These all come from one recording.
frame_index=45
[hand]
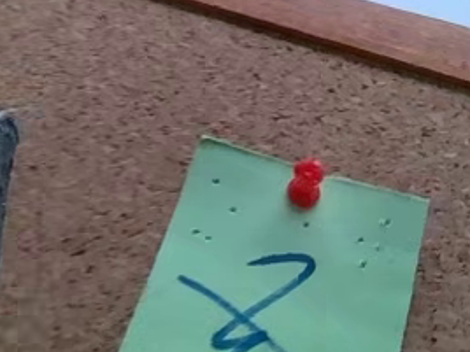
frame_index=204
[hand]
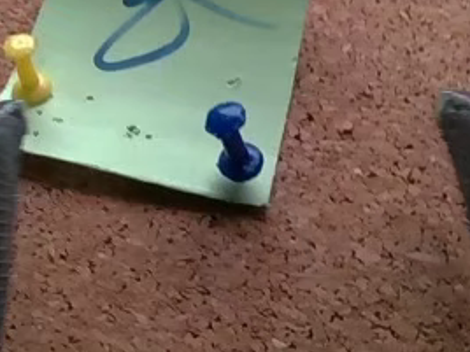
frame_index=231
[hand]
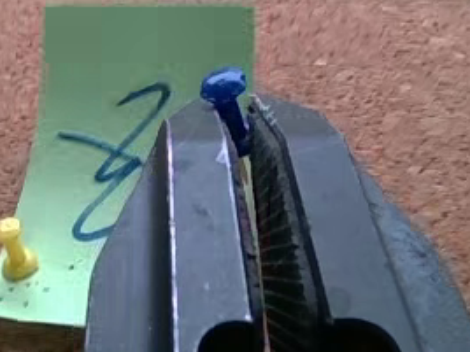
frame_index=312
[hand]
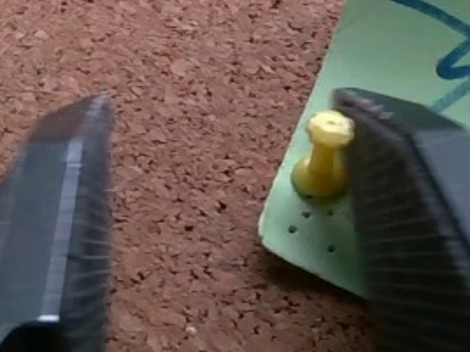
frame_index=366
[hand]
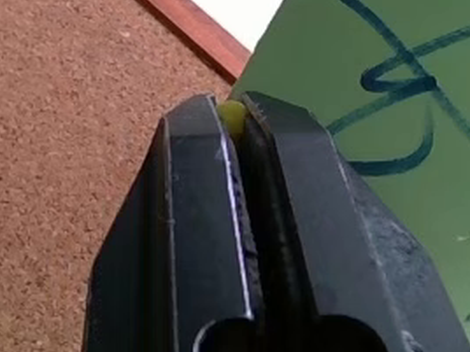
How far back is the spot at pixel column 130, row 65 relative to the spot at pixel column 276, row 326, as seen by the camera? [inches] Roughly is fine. 7
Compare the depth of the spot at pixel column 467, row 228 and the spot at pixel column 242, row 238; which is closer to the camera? spot at pixel column 242, row 238
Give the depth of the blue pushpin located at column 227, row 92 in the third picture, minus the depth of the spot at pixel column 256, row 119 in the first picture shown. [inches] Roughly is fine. -3
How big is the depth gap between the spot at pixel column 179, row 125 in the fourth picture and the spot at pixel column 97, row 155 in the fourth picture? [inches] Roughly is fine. 1
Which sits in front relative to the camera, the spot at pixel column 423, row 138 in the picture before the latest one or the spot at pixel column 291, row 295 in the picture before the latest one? spot at pixel column 423, row 138 in the picture before the latest one
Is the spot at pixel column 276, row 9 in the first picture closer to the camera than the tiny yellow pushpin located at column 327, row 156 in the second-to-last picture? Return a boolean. false
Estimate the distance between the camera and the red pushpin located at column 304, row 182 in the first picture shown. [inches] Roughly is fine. 6
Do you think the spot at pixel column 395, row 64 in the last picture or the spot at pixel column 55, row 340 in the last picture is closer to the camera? spot at pixel column 395, row 64 in the last picture
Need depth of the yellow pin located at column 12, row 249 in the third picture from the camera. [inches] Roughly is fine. 5
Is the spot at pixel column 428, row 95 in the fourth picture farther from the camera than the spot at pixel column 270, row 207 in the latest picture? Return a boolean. true
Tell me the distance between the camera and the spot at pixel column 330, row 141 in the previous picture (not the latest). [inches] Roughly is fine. 3
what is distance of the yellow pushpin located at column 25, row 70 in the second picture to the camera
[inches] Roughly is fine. 5
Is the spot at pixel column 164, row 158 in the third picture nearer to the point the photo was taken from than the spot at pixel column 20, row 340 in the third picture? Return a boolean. true
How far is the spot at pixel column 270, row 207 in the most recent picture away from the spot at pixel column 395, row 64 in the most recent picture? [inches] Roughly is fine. 2
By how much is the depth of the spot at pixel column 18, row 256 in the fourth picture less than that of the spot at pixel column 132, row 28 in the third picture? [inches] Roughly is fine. 4
